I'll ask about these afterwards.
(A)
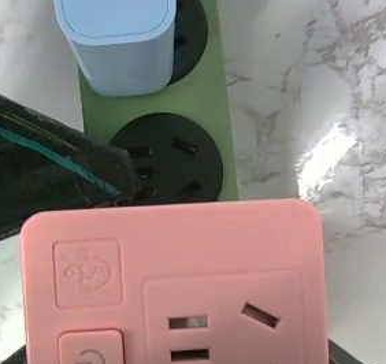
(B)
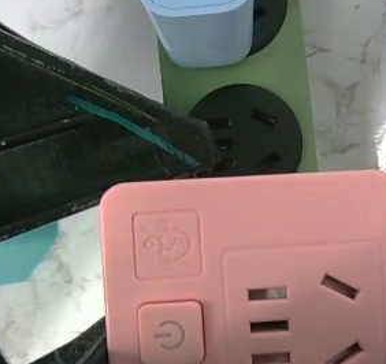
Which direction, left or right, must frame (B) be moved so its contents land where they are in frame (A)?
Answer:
left
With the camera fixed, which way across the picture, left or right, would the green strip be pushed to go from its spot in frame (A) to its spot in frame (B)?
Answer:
right
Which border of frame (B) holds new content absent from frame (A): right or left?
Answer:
left
